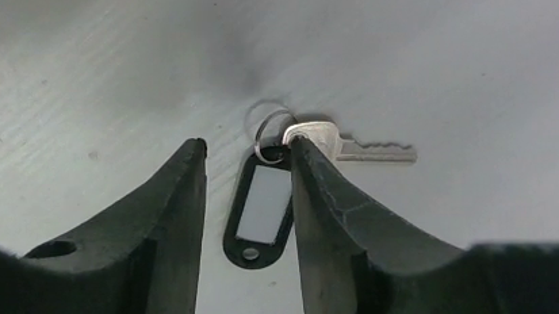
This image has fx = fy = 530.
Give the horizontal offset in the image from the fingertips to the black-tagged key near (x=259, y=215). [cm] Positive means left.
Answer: -0.3
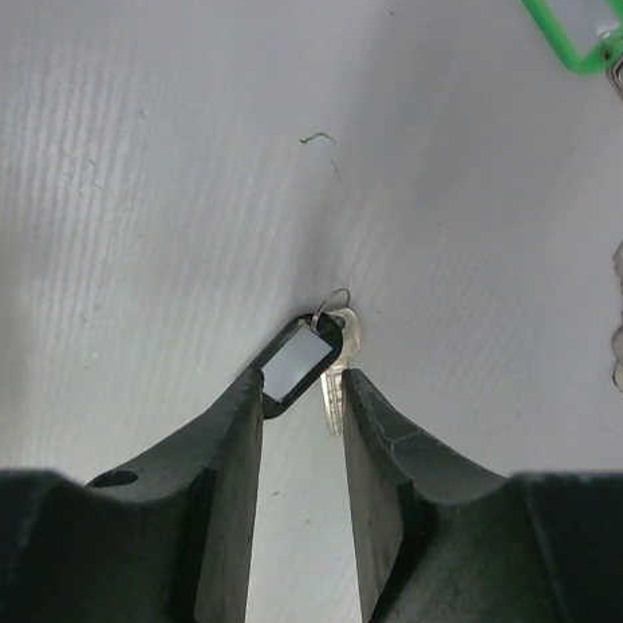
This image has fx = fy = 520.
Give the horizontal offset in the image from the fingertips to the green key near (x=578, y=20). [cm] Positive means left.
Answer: -8.3
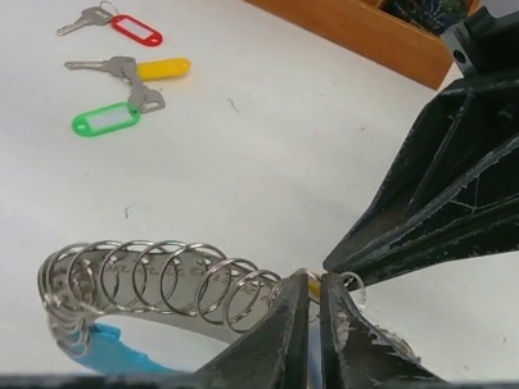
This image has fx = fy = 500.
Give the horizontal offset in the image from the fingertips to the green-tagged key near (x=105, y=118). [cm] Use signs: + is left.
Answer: 15.2
